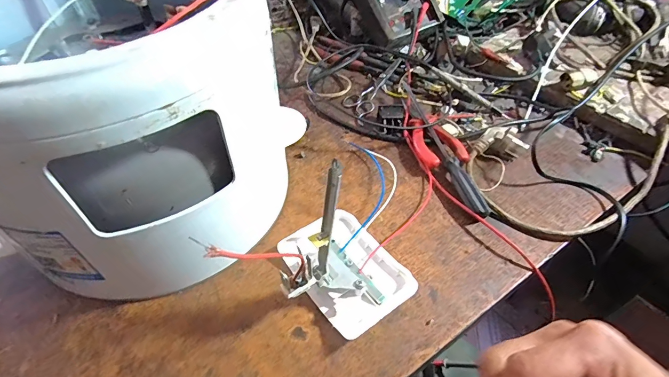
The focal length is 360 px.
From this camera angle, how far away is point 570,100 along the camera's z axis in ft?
1.555

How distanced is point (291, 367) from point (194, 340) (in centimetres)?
8.2

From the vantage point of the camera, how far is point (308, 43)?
0.589 m

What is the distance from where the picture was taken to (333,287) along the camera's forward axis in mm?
298

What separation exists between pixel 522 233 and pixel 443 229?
78mm

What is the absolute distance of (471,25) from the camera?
63.4 centimetres

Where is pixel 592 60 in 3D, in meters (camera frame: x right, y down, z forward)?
(0.370, -0.183, 0.518)

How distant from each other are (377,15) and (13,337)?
567 mm

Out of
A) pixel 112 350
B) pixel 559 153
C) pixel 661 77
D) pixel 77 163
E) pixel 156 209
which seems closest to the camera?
pixel 77 163

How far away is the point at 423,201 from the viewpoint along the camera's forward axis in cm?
38.9

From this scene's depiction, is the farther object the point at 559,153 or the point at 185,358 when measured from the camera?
the point at 559,153

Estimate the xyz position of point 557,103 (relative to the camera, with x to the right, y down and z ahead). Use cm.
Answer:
(30.0, -11.4, 48.7)

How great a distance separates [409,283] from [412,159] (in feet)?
0.557

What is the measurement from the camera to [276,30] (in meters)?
0.647

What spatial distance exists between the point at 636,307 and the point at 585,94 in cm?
78.1

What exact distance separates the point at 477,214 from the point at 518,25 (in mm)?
420

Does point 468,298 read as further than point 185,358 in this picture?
Yes

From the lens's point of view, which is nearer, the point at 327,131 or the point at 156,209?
the point at 156,209

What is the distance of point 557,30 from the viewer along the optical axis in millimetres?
558

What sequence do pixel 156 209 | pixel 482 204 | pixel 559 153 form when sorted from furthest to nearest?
pixel 559 153
pixel 482 204
pixel 156 209

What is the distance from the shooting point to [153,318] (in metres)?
0.302

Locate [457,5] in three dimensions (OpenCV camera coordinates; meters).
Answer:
(0.210, -0.312, 0.618)

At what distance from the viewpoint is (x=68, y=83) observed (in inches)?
6.87
